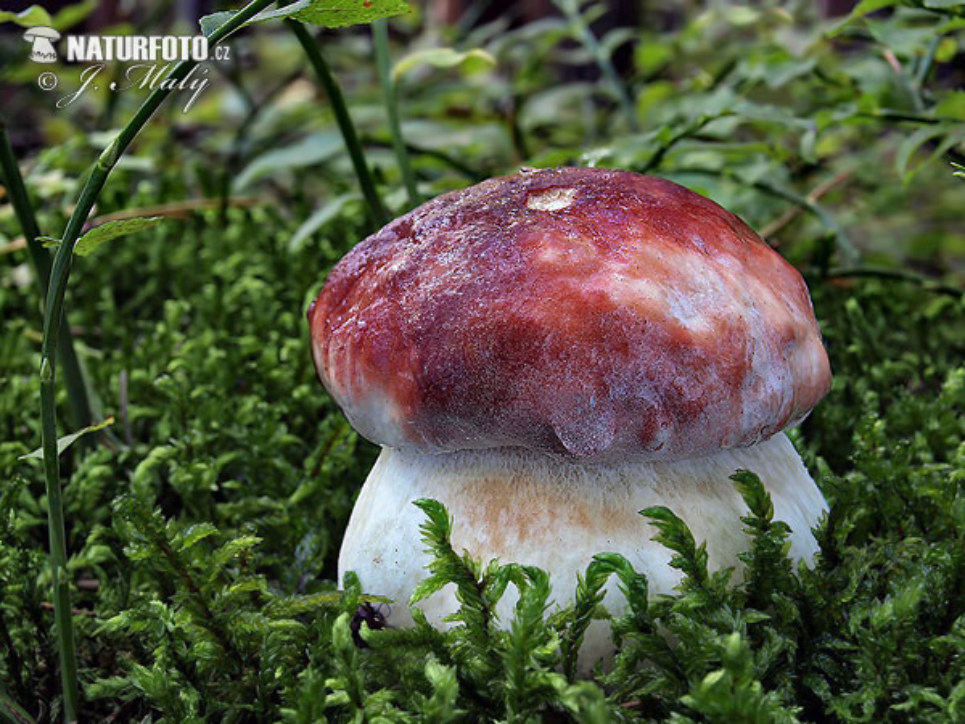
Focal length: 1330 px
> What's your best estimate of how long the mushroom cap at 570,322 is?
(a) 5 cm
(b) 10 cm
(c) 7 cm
c
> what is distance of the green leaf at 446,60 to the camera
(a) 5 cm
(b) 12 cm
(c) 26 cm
c
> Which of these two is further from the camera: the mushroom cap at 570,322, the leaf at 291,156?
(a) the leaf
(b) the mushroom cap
a
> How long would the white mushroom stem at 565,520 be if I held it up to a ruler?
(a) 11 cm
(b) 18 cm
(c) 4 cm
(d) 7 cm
d
